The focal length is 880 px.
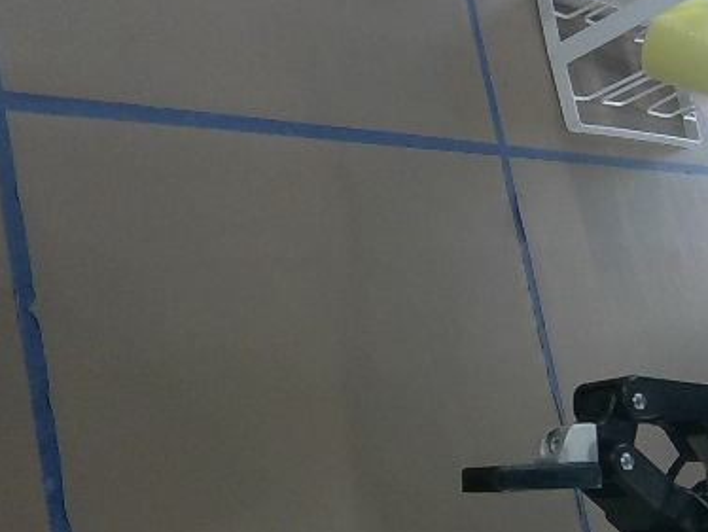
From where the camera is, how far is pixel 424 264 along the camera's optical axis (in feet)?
1.989

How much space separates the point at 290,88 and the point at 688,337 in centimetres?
47.5

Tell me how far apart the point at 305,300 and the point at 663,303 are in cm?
42.3

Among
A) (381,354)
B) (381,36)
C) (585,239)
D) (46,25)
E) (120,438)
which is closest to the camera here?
(120,438)

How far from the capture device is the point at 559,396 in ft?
2.193

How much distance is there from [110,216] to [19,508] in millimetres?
151

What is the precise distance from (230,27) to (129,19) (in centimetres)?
6.8

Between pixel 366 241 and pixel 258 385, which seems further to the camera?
pixel 366 241

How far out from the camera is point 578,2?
0.830m

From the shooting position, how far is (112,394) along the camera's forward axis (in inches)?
17.05

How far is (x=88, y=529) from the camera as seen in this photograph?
15.99 inches

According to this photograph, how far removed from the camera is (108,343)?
0.439m

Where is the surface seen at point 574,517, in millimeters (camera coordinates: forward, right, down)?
(642, 165, 189)

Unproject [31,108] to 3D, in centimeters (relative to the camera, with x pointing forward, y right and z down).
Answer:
(44.7, -15.8, -7.6)

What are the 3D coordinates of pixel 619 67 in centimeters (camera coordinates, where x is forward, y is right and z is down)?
(86.2, 25.8, -19.2)

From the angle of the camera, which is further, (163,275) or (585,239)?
(585,239)

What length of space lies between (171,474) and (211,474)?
0.023 m

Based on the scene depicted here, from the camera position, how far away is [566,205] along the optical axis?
0.743 metres

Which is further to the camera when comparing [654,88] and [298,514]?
[654,88]

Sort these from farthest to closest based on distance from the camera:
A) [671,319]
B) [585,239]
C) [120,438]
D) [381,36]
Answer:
[671,319] → [585,239] → [381,36] → [120,438]

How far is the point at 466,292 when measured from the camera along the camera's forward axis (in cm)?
62.7

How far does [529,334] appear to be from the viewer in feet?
2.174

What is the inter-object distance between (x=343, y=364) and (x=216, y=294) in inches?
3.72
